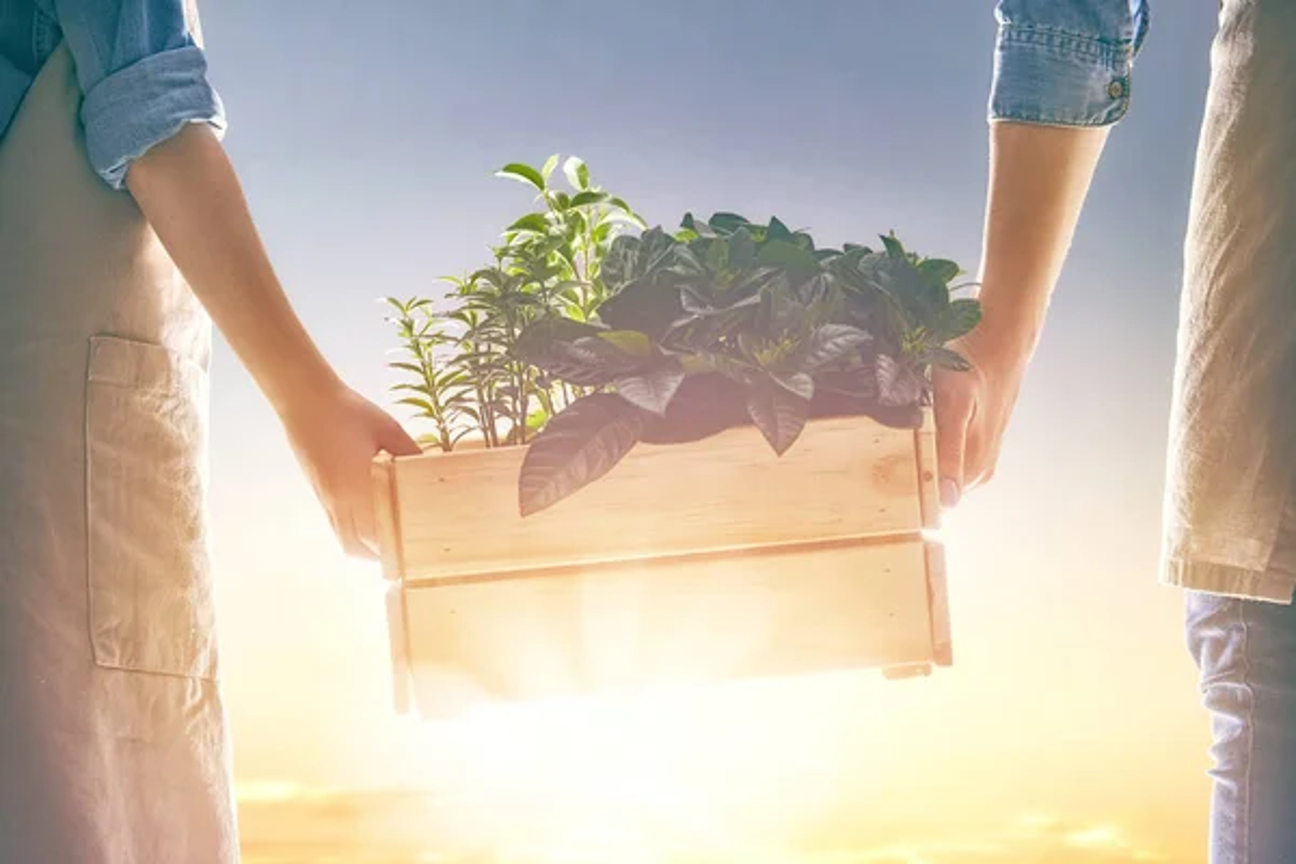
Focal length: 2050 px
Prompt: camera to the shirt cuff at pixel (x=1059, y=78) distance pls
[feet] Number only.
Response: 4.9

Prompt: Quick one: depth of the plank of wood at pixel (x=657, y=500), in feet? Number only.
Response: 4.4

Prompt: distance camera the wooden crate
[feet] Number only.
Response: 4.5

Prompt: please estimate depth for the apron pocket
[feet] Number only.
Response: 4.6

